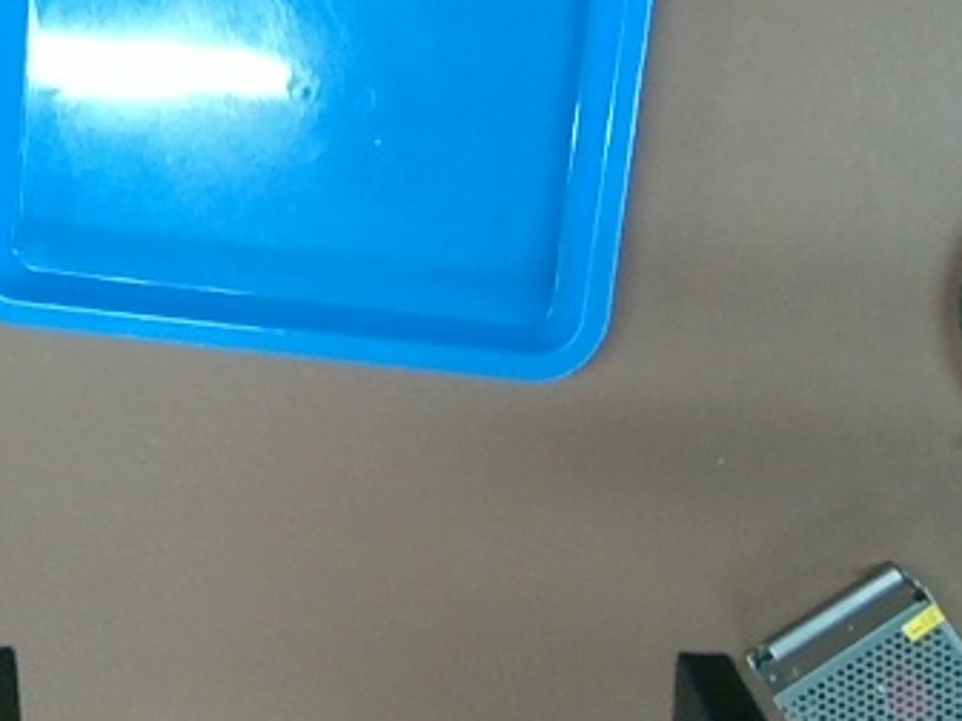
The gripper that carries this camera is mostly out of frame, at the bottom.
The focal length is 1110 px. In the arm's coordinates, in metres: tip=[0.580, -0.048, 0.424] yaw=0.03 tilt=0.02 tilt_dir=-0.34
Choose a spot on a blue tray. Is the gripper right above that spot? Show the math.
Blue tray: pixel (302, 67)
Where the gripper would land: (381, 340)
Gap right in the image ≈ -0.038 m
Gap up in the image ≈ 0.139 m
Image right, in the arm's axes = (cos(yaw), sin(yaw)) = (cos(0.03), sin(0.03)) = (1.000, 0.030)
Image up, in the arm's axes = (-sin(yaw), cos(yaw)) = (-0.030, 1.000)
Move = gap right * image right + gap up * image up = -0.038 * (1.000, 0.030) + 0.139 * (-0.030, 1.000) = (-0.042, 0.138) m
New position = tip + move = (0.580, -0.048) + (-0.042, 0.138) = (0.538, 0.090) m
Length of the move = sqrt((-0.042)^2 + 0.138^2) = 0.144 m
Lined up (within 0.02 m)? 0.144 >= 0.02, so no
